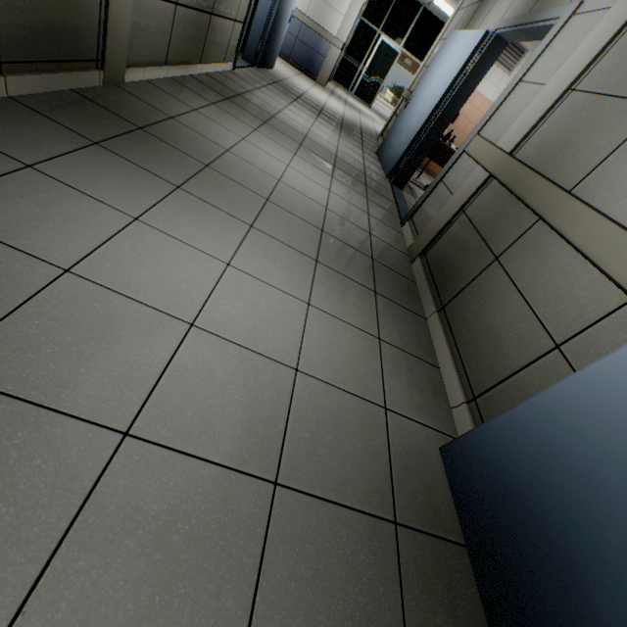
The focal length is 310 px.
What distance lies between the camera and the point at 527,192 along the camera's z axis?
2002 mm

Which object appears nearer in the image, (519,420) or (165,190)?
(519,420)

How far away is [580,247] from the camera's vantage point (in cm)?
150

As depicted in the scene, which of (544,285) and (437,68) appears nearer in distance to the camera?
(544,285)

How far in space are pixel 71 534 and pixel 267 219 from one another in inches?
76.9

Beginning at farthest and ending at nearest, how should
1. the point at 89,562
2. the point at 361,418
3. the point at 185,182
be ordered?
the point at 185,182, the point at 361,418, the point at 89,562

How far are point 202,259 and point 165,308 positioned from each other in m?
0.42

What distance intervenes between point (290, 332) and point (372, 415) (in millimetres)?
567

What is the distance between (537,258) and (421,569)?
1.64 metres

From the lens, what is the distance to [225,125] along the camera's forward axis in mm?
3139

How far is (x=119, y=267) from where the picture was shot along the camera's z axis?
1342 millimetres

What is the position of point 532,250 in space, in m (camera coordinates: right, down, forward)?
(1.28, -0.37, 1.83)

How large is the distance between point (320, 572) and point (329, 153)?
4.66 metres

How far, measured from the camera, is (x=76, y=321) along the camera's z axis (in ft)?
3.61

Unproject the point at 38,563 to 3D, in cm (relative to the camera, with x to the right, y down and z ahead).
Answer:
(-61, 56, 70)

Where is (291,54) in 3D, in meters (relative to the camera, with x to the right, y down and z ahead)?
(-0.63, -7.43, 8.99)

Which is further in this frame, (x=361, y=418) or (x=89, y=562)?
(x=361, y=418)

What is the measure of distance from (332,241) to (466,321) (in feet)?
3.87

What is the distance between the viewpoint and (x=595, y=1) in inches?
91.7

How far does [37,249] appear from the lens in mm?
1213

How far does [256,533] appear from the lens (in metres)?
0.94

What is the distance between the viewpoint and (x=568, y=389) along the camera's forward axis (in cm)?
111

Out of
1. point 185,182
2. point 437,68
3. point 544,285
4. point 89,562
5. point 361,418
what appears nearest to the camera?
point 89,562
